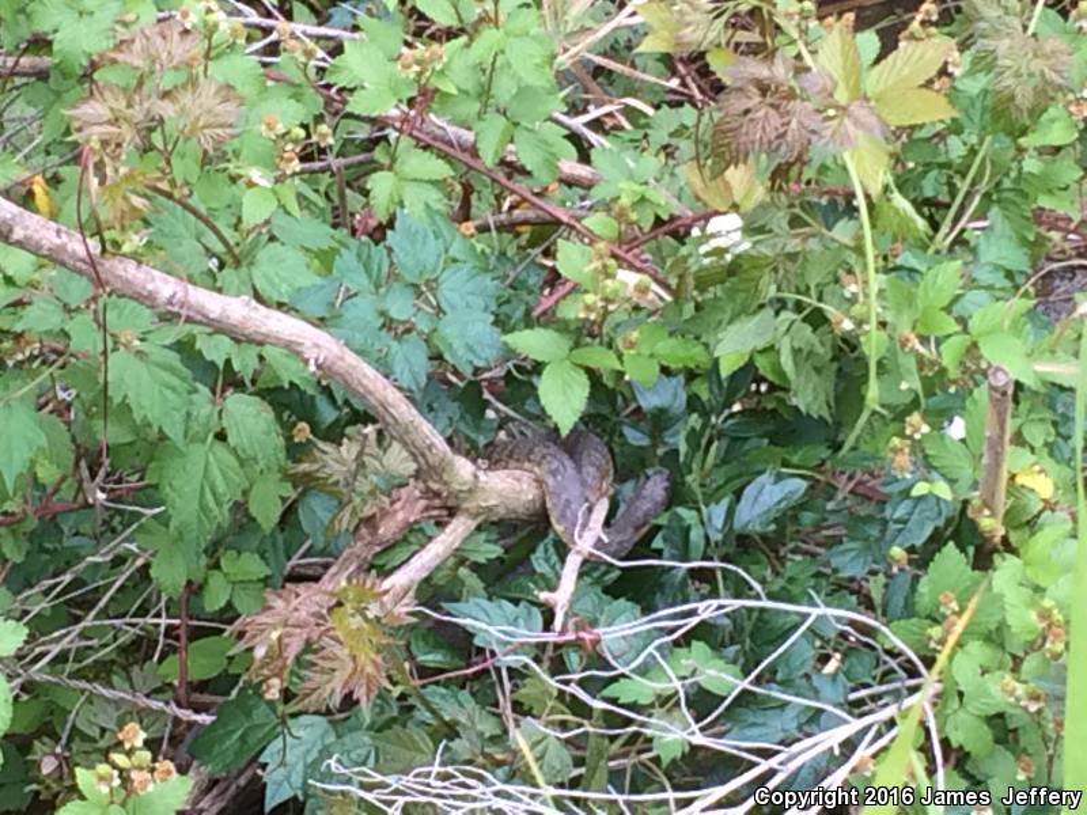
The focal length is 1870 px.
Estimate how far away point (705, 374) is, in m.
1.25
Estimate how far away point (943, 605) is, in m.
1.08
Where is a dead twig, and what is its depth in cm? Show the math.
Location: (996, 450)
Edge pixels: (993, 541), (1000, 367)
Size in the image = √((1000 - 993)² + (541 - 367)²) = 174 px
True size ≈ 10.0 cm
Depth = focal length × true size / size in the image = 1870 × 10.0 / 174 = 107.5 cm
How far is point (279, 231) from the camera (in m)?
1.20
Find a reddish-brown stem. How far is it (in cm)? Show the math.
Location: (533, 201)
Edge pixels: (400, 120), (669, 285)
Size in the image = √((669 - 400)² + (285 - 120)²) = 316 px
True size ≈ 22.3 cm
Depth = focal length × true size / size in the image = 1870 × 22.3 / 316 = 132.0 cm
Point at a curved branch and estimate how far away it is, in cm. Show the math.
Location: (427, 560)
Edge pixels: (383, 602), (474, 515)
Size in the image = √((474 - 383)² + (602 - 515)²) = 126 px
True size ≈ 7.9 cm
Depth = focal length × true size / size in the image = 1870 × 7.9 / 126 = 117.2 cm
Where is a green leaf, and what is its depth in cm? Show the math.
Location: (199, 485)
Edge pixels: (188, 444), (211, 534)
Size in the image = √((211 - 188)² + (534 - 444)²) = 93 px
True size ≈ 5.7 cm
Depth = focal length × true size / size in the image = 1870 × 5.7 / 93 = 114.6 cm
